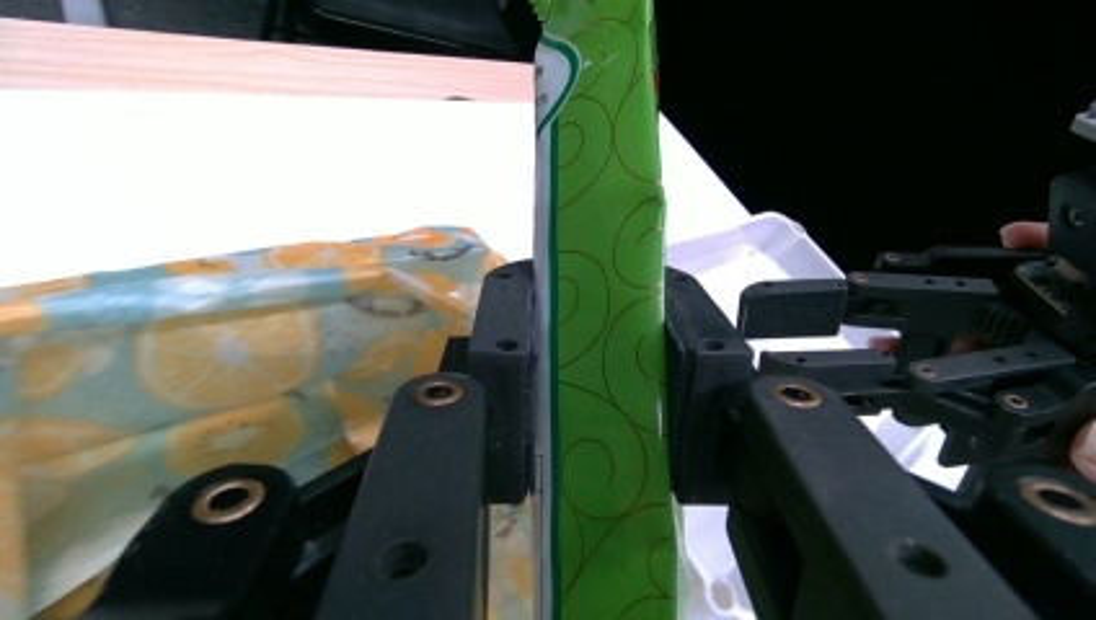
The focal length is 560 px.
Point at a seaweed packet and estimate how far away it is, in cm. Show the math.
Pixel: (606, 512)
Opposite edges: (539, 309), (663, 308)
Apparent size = sqrt((663 - 539)**2 + (309 - 308)**2) = 124 px
Actual size ~ 2.0 cm
Distance from the camera = focal length * actual size / apparent size = 560 * 2.0 / 124 = 9.0 cm
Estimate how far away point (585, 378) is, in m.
0.088
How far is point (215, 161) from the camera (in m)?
0.318
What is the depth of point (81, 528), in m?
0.177
